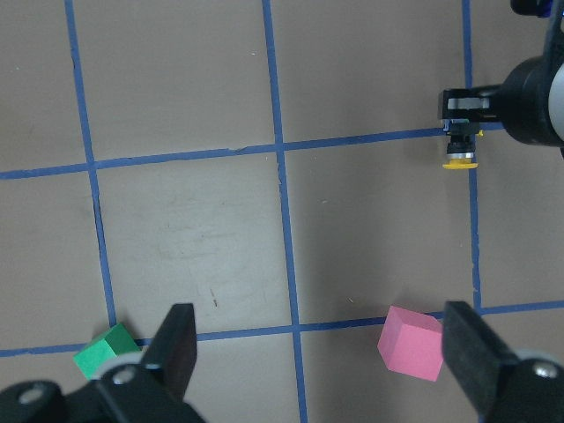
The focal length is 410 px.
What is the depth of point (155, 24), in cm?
49.4
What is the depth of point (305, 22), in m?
0.494
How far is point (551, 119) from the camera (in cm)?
29.1
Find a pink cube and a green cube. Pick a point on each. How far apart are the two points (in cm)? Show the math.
Pink cube: at (410, 338), depth ≈ 46.9 cm
Green cube: at (115, 343), depth ≈ 50.5 cm
Difference in the image plane ≈ 35.2 cm
Depth difference = 50.5 - 46.9 = 3.6 cm
Distance = √(difference in the image plane² + depth difference²) = √(35.2² + 3.6²) = 35.4 cm
